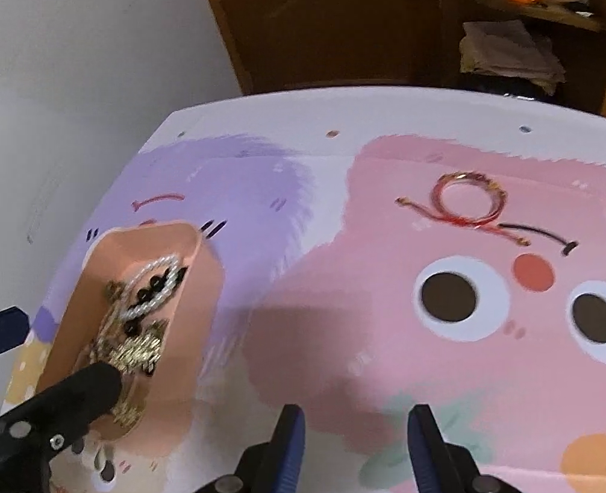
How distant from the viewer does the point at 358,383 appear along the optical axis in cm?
21.4

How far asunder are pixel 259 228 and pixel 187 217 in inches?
3.54

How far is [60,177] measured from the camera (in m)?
0.79

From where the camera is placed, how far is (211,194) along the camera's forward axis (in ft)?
1.23

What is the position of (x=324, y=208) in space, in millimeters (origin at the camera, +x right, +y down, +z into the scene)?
(18, -33, 319)

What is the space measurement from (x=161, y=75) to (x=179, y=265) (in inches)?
42.21

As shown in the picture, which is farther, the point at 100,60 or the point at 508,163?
the point at 100,60

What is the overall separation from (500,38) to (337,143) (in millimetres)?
931

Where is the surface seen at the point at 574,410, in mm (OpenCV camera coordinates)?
(165, 94, 162)

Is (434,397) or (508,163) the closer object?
(434,397)

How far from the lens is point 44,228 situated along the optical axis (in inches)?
29.89

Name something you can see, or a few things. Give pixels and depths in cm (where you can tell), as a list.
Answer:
- peach tray (210, 290): 27.3 cm
- red cord bracelet (472, 196)

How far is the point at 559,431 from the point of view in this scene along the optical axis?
0.16 metres

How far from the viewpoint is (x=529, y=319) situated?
21.0 cm

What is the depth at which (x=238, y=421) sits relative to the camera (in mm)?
217

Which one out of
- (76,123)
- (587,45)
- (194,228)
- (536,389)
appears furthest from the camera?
(76,123)

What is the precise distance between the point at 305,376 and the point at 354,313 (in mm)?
55

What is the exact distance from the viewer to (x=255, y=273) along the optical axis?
291mm
